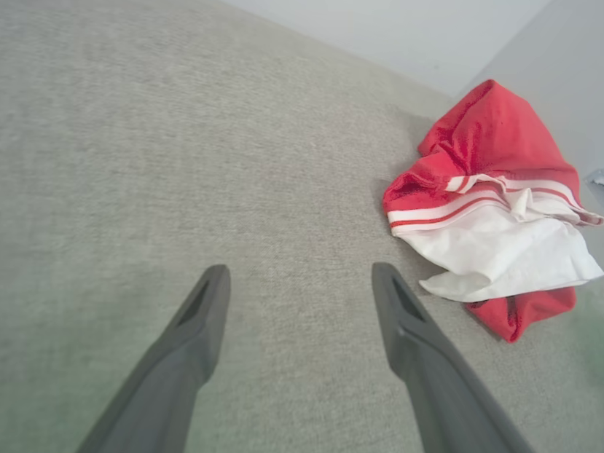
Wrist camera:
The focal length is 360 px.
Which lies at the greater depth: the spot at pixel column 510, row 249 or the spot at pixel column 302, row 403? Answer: The spot at pixel column 510, row 249
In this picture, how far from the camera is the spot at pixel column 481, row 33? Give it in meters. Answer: About 0.630 m
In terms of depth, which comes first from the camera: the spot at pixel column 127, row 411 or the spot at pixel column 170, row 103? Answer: The spot at pixel column 127, row 411
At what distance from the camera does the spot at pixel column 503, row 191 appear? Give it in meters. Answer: About 0.258 m
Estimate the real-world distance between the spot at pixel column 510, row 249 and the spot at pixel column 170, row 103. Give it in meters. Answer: About 0.218 m
